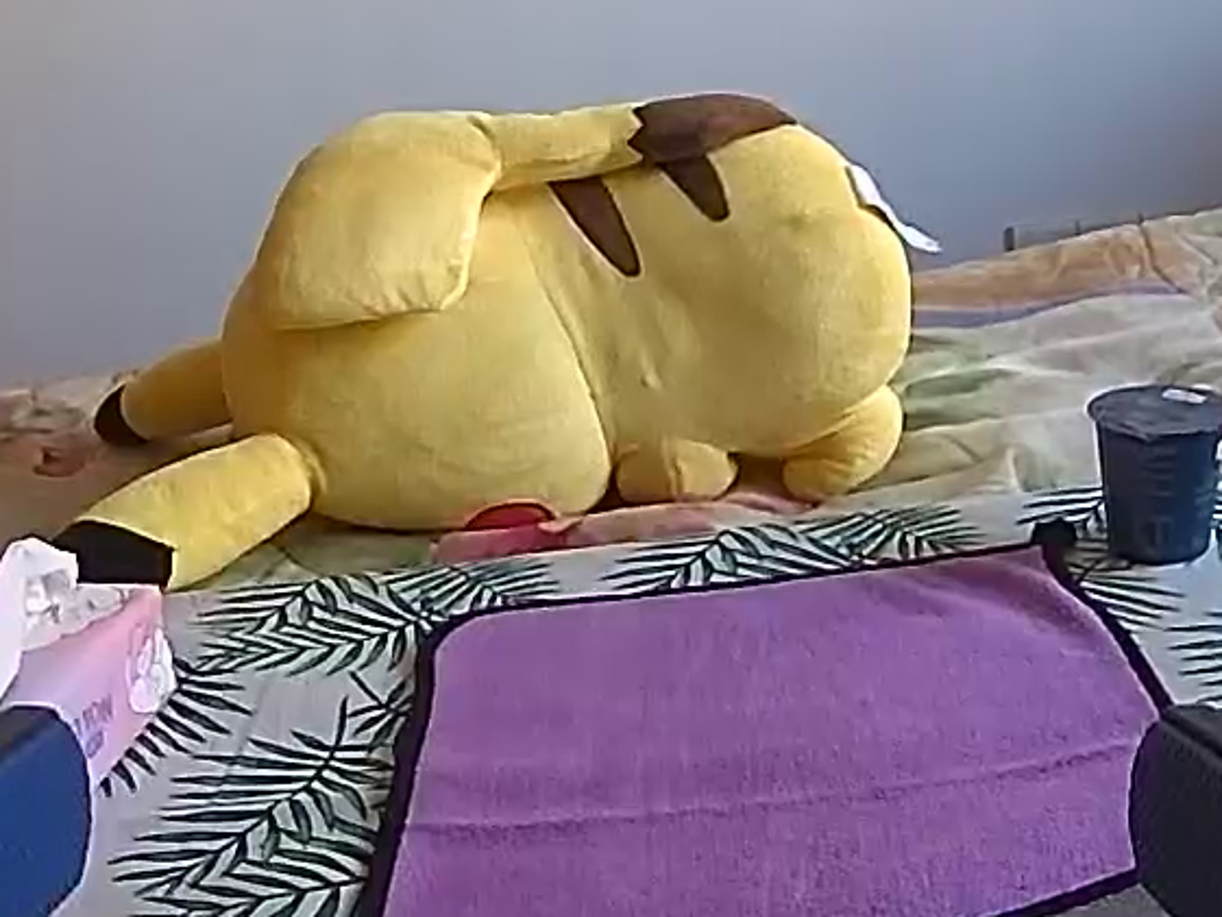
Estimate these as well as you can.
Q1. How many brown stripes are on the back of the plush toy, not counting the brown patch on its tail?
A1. Two

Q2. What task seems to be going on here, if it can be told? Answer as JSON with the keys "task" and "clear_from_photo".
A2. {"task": "possibly handling or folding the cloth laid out in front of the gripper", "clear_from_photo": false}

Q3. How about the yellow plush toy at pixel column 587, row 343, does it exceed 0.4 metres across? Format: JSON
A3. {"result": false}

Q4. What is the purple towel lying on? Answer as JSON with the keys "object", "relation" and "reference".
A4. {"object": "purple towel", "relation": "on", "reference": "white cloth with a dark leaf pattern"}

